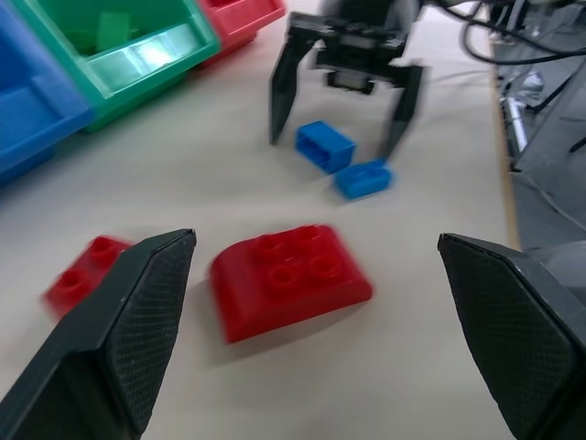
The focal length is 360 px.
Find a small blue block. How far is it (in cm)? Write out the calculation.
Pixel: (328, 148)
Opposite edges: (298, 129), (349, 163)
Span in the image = sqrt((349 - 298)^2 + (163 - 129)^2) = 61 px
True span: about 3.6 cm
Distance = focal length * true span / span in the image = 360 * 3.6 / 61 = 21.2 cm
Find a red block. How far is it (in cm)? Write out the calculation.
Pixel: (284, 279)
Opposite edges: (215, 299), (351, 256)
Span in the image = sqrt((351 - 215)^2 + (299 - 256)^2) = 143 px
True span: about 5.4 cm
Distance = focal length * true span / span in the image = 360 * 5.4 / 143 = 13.6 cm
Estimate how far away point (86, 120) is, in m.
0.178
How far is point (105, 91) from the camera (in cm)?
18.4
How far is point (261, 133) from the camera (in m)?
0.231
